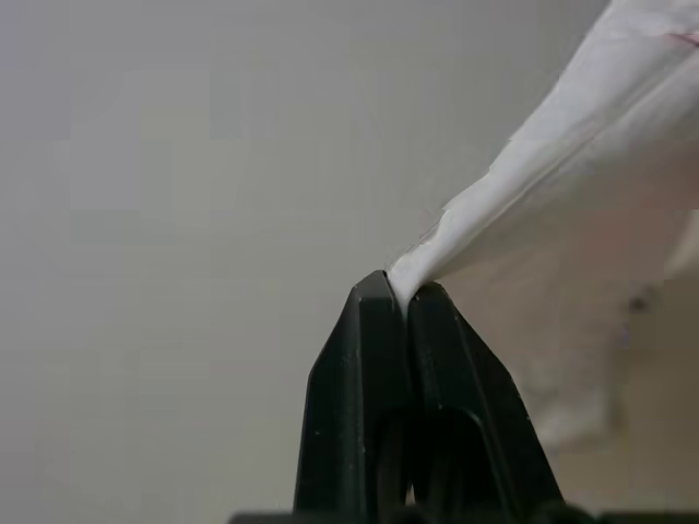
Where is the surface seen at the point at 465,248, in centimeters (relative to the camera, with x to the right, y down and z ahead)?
(2.2, -0.3, 8.3)

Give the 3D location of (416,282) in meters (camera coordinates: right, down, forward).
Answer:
(0.013, 0.004, 0.082)

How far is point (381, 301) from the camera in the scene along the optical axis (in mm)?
77

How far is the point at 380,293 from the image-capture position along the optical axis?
0.263 feet

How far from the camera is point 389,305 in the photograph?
7.6 centimetres

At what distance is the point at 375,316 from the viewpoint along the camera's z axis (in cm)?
7.4

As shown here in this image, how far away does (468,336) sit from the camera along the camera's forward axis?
0.234ft

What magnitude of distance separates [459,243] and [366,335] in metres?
0.03

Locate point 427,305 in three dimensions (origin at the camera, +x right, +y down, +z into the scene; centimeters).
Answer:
(1.4, 0.7, 7.7)

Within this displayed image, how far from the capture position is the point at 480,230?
8.2 centimetres

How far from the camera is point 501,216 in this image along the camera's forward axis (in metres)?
0.08

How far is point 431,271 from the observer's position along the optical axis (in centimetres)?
8.3

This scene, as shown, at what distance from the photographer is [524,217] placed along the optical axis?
85mm
